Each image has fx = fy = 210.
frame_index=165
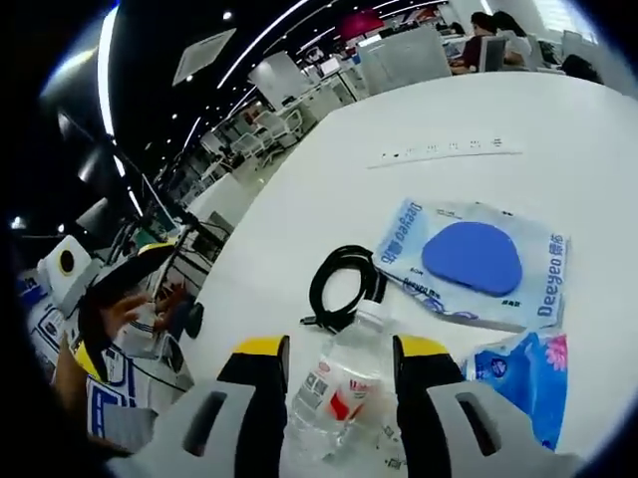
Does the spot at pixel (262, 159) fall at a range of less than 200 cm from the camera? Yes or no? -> No.
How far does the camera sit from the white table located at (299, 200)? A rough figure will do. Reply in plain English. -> The z-distance from the camera to the white table located at (299, 200) is 50 cm.
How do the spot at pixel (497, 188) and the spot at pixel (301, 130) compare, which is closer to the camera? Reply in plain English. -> From the camera's viewpoint, the closer of the spot at pixel (497, 188) and the spot at pixel (301, 130) is the spot at pixel (497, 188).
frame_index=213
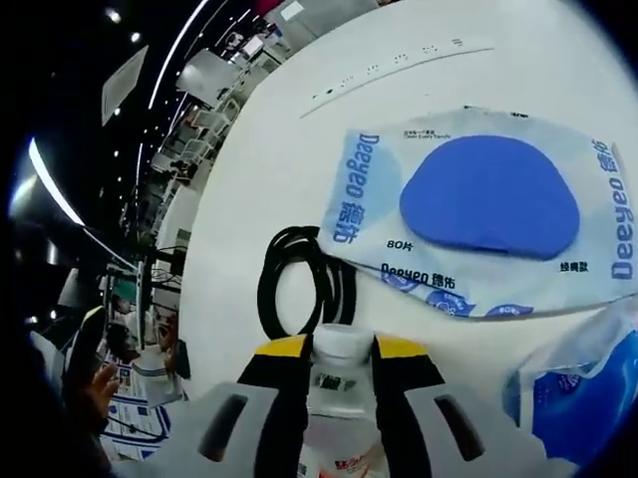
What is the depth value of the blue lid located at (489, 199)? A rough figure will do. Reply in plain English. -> The blue lid located at (489, 199) sits 10 cm from the camera.
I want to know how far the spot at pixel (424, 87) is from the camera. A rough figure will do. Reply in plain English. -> As far as I can tell, the spot at pixel (424, 87) is 16 cm from the camera.
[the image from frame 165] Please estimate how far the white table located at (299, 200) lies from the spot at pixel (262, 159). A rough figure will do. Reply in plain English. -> The estimated distance from the spot at pixel (262, 159) to the white table located at (299, 200) is 413 cm.
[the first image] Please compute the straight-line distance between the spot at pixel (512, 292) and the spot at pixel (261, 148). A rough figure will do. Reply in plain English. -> The distance of the spot at pixel (512, 292) from the spot at pixel (261, 148) is about 415 cm.
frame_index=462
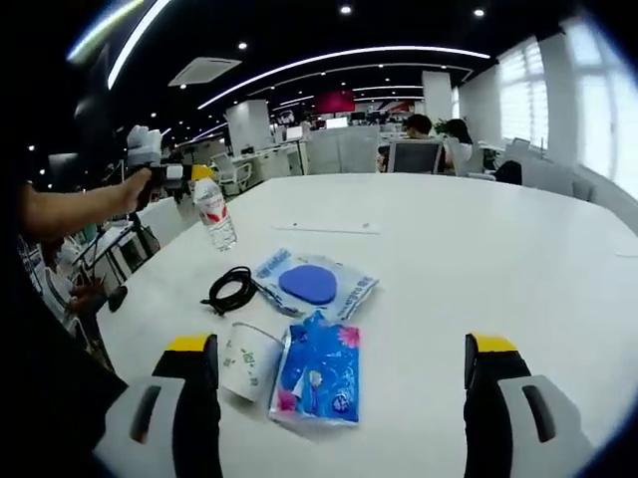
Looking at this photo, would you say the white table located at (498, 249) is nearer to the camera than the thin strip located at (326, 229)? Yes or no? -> Yes.
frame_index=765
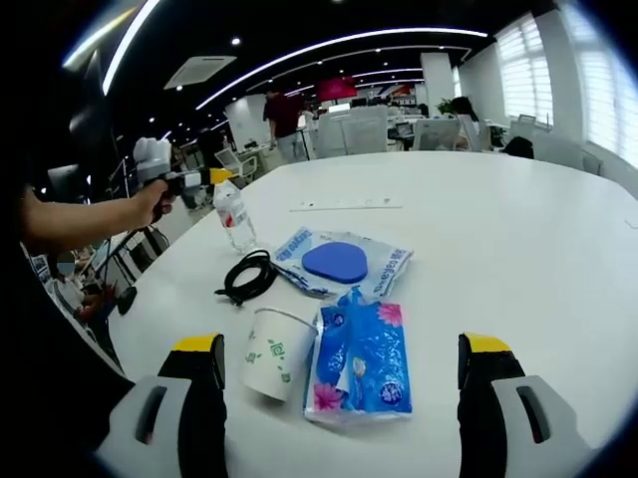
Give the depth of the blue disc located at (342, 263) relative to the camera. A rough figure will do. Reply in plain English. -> The blue disc located at (342, 263) appears at a camera distance of 32 cm.
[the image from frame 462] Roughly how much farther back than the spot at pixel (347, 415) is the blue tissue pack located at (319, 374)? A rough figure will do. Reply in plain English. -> The blue tissue pack located at (319, 374) is more remote from the camera than the spot at pixel (347, 415) by 3 cm.
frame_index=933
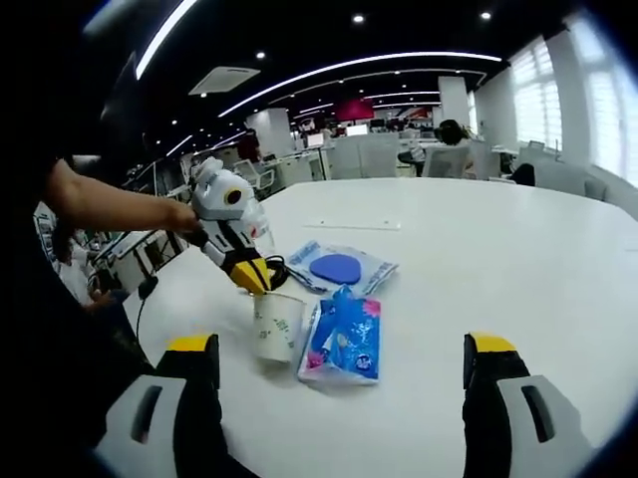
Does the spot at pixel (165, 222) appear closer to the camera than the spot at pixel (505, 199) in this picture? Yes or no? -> Yes.
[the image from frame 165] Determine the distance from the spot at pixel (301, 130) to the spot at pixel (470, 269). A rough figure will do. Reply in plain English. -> The segment joining the spot at pixel (301, 130) and the spot at pixel (470, 269) has a length of 344 cm.
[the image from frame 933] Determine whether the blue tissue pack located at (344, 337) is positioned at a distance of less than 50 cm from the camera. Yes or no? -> Yes.
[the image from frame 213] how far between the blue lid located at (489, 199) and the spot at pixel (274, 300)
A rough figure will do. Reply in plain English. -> A string stretched from the blue lid located at (489, 199) to the spot at pixel (274, 300) would measure 20 cm.
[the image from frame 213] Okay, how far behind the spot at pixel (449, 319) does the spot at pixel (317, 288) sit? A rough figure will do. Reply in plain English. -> Relative to the spot at pixel (449, 319), the spot at pixel (317, 288) is further back by 5 cm.
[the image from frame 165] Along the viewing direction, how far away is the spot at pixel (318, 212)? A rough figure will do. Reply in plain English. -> The spot at pixel (318, 212) is at a depth of 42 cm.
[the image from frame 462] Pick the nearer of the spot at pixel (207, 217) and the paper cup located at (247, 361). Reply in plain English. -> Looking at the spot at pixel (207, 217) and the paper cup located at (247, 361), the camera sits closer to the paper cup located at (247, 361).
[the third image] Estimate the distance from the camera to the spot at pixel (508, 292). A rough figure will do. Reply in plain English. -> The estimated depth of the spot at pixel (508, 292) from the camera is 27 cm.
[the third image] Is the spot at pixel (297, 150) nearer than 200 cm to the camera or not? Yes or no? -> No.
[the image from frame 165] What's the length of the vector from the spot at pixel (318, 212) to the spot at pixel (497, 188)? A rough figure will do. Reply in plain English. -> A straight line from the spot at pixel (318, 212) to the spot at pixel (497, 188) would be 32 cm long.
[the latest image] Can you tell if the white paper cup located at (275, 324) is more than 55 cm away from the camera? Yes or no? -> No.
